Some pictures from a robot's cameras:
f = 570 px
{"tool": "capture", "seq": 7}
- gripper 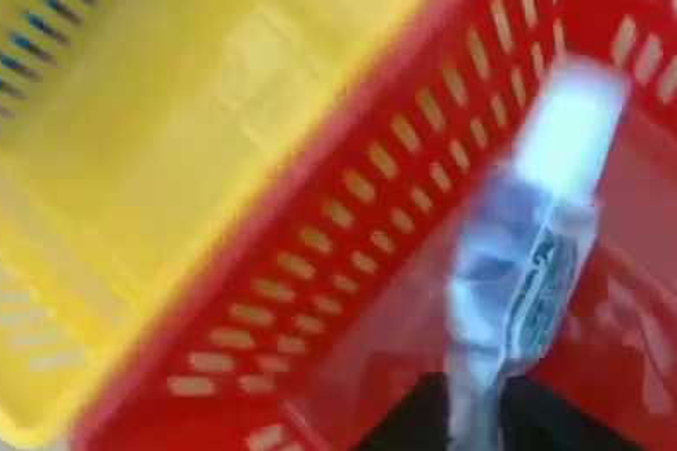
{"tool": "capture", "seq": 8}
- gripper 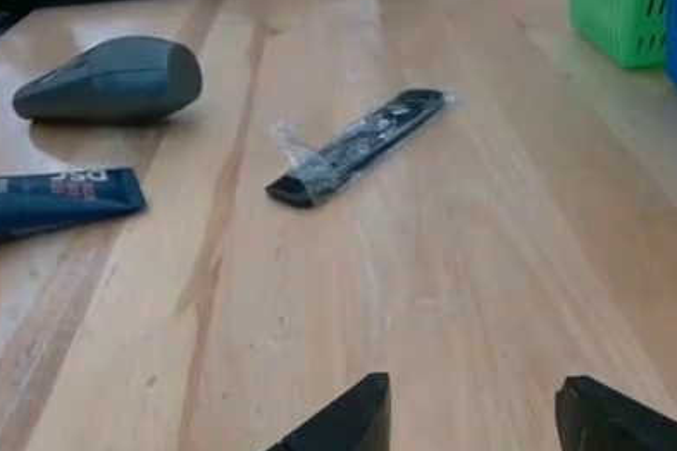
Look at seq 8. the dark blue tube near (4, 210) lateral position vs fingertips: left: 0.181 metres
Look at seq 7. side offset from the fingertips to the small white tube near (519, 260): right: 0.009 metres
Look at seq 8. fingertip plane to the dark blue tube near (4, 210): 0.130 metres
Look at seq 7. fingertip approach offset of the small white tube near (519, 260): 0.009 metres
